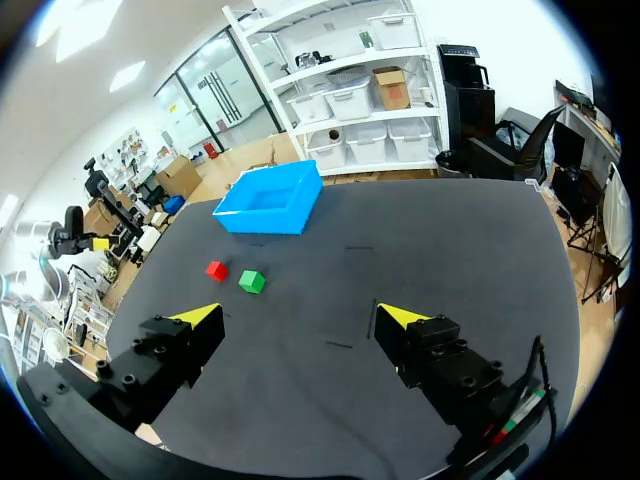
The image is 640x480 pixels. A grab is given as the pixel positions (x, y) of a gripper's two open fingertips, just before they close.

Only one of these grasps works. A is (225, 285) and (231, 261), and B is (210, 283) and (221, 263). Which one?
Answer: B

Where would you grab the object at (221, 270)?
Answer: [[211, 283], [227, 262]]

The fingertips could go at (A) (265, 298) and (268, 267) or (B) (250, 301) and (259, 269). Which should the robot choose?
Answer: B

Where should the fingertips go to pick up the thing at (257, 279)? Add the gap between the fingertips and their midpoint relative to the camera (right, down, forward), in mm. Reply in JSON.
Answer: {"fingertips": [[252, 300], [257, 269]], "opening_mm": 64, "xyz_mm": [-95, 91, 363]}

